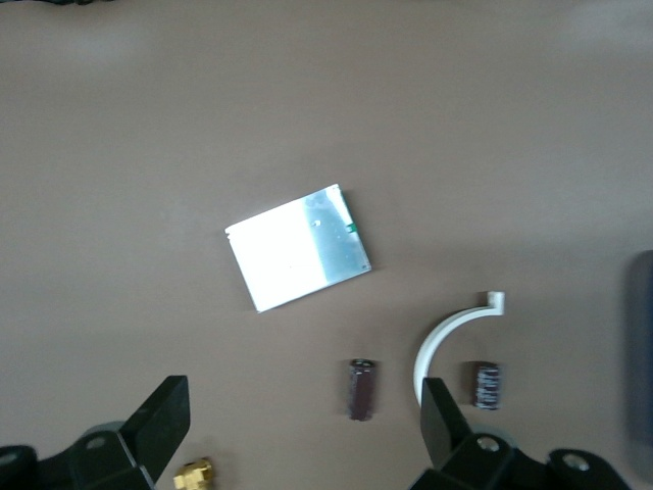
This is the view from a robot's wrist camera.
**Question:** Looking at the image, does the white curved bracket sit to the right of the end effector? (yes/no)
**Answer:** Yes

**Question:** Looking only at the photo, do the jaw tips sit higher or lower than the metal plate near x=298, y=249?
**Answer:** Lower

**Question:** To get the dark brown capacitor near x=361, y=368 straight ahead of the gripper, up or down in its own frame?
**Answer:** Down

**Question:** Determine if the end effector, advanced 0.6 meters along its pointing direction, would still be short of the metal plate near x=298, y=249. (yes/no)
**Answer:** No

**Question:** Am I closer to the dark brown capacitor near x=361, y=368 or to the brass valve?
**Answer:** The dark brown capacitor

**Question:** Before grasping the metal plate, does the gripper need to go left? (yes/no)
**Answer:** Yes

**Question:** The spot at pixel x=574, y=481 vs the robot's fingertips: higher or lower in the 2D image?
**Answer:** Lower

